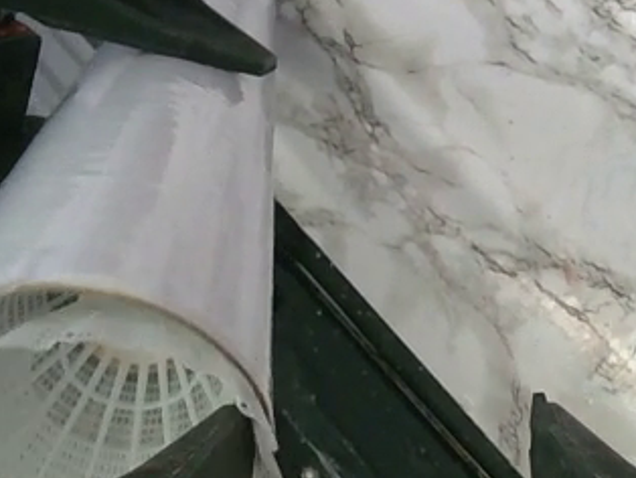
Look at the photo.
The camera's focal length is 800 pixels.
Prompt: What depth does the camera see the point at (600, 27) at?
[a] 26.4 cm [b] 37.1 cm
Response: [b] 37.1 cm

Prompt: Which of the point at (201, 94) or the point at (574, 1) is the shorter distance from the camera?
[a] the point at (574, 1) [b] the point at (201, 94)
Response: [b] the point at (201, 94)

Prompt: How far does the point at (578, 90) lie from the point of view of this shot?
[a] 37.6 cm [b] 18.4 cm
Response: [a] 37.6 cm

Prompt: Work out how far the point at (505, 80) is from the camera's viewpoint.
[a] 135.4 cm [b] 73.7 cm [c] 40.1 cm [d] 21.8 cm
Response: [c] 40.1 cm

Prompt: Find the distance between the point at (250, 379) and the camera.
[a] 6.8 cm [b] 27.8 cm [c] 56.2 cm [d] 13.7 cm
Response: [d] 13.7 cm

